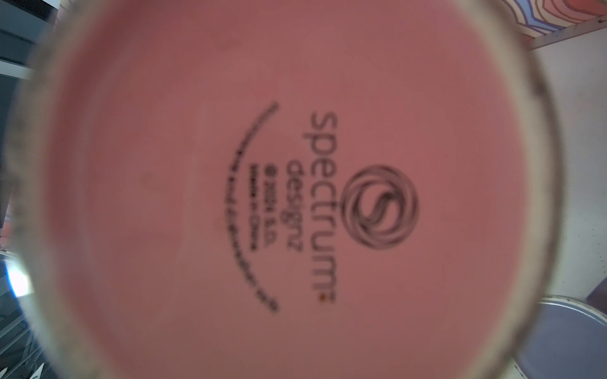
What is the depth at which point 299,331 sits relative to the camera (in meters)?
0.072

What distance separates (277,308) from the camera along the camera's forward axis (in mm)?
72

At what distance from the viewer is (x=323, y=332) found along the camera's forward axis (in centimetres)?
7.5
